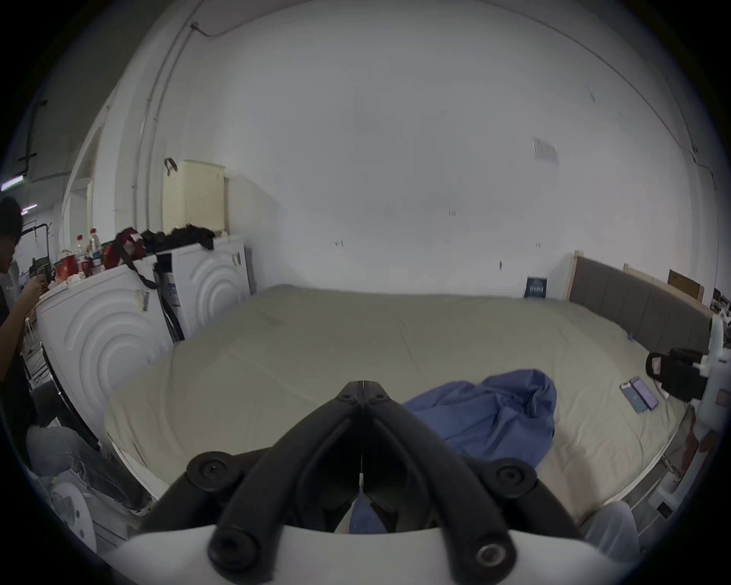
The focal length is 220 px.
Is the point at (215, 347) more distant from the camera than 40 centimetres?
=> yes
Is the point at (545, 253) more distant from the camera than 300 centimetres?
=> no
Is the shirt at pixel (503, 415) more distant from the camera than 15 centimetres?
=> yes
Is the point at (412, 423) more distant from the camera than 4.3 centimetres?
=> yes
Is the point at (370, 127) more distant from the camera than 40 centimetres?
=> yes
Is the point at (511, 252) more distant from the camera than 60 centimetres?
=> yes
